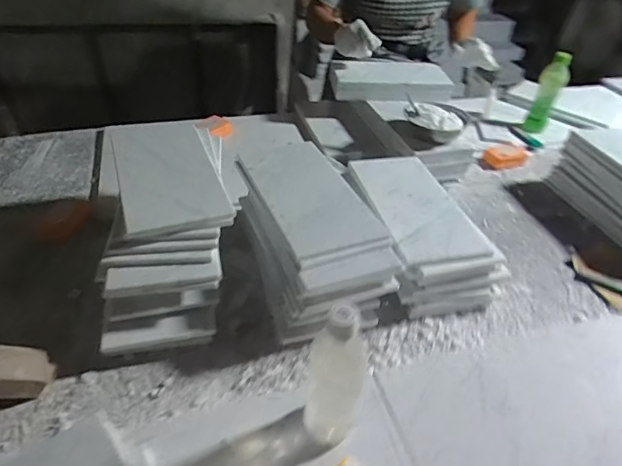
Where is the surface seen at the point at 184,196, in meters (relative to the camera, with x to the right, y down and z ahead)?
(-0.191, -0.054, 0.682)

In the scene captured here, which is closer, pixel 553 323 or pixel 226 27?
pixel 553 323

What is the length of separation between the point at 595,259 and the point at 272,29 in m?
1.77

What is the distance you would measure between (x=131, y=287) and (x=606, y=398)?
2.226ft

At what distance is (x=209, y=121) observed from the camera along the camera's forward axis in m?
1.15

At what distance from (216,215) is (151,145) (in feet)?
0.83

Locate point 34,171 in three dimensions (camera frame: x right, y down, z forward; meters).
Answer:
(-0.618, -0.137, 1.013)

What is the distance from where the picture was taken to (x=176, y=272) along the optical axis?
0.63 metres

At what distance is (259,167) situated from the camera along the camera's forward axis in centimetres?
79.2

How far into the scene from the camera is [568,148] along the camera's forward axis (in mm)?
1051

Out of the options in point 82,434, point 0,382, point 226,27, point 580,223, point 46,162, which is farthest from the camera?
point 226,27

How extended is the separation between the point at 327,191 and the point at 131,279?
32.9 centimetres

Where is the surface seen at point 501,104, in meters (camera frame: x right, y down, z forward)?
(0.599, -0.403, 1.424)

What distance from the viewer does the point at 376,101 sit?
1.17m

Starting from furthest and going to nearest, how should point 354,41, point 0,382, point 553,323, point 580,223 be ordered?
point 354,41 > point 580,223 > point 553,323 > point 0,382

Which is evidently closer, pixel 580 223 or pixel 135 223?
pixel 135 223

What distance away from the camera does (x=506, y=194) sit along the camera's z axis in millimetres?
1032

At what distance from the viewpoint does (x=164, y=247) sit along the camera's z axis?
635 millimetres

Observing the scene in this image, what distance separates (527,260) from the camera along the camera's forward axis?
858mm

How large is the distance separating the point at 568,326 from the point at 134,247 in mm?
683

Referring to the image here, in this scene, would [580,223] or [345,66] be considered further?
[345,66]

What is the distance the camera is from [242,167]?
818mm

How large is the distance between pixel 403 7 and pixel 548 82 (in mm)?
529
